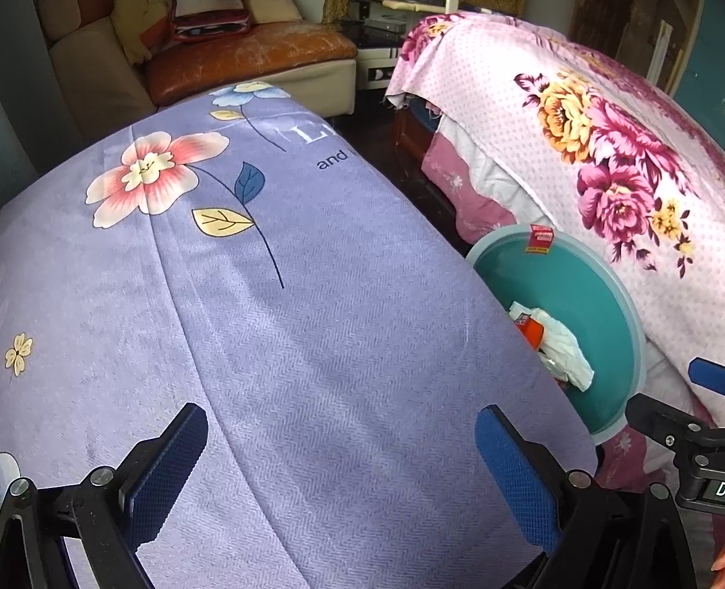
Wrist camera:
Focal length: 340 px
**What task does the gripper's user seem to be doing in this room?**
It may be tidying up the room, though the jaws in view are empty and the exact task isn't clear.

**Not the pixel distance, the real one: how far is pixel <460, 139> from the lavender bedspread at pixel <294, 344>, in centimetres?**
About 57.3 centimetres.

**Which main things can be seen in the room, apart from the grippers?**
Two floral covers, a teal bin, a brown and beige sofa

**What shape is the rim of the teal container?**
The rim is round.

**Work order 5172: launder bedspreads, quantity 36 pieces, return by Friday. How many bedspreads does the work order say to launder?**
36 pieces

